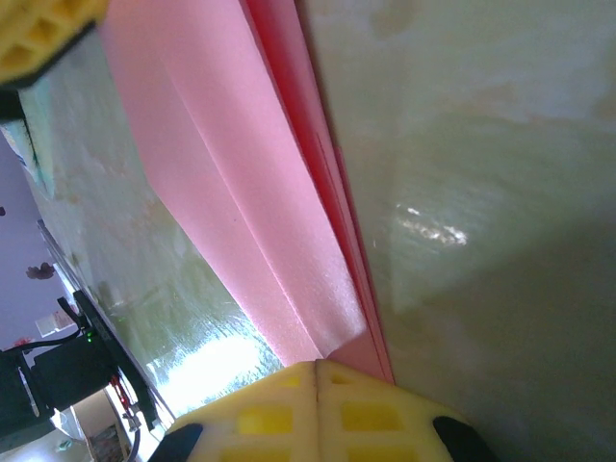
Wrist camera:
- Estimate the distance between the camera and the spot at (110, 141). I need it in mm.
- 161 mm
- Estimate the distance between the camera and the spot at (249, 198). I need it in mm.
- 91 mm
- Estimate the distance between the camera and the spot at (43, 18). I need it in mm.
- 100 mm
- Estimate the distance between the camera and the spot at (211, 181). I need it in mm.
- 103 mm
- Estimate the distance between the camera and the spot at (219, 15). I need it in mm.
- 74 mm
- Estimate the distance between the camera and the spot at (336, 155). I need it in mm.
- 65 mm
